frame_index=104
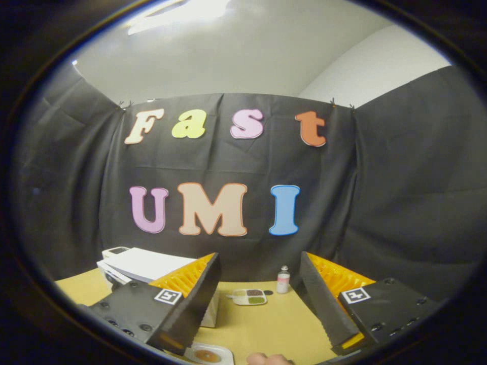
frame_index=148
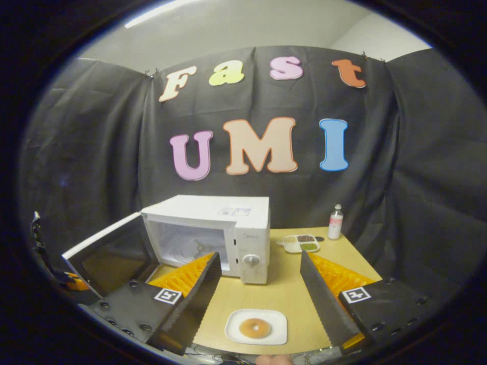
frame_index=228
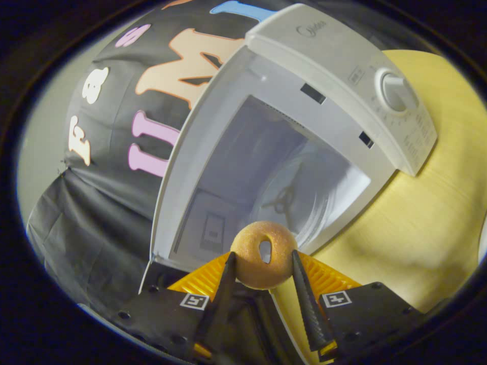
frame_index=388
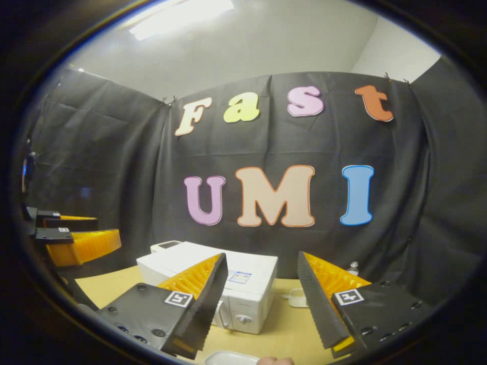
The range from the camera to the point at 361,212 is 55.4 centimetres.
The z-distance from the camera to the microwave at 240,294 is 29.1 centimetres.
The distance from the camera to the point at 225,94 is 87.6 centimetres.
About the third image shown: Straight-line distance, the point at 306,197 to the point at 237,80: 20.9 centimetres.
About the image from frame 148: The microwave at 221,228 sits 42.4 centimetres from the camera.
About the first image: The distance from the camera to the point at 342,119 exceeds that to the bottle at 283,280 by 23.3 centimetres.
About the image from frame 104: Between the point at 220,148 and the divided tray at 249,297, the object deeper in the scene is the point at 220,148.
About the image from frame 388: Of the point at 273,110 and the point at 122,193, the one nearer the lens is the point at 273,110.
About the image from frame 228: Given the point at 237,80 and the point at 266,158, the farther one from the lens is the point at 266,158.
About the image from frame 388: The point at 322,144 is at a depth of 63.8 centimetres.
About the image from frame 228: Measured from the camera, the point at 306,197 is 23.9 centimetres away.
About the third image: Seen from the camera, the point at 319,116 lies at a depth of 11.5 centimetres.
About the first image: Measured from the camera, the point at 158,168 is 83.4 centimetres away.
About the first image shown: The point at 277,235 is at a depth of 78.3 centimetres.
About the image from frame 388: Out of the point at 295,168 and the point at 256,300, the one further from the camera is the point at 295,168.
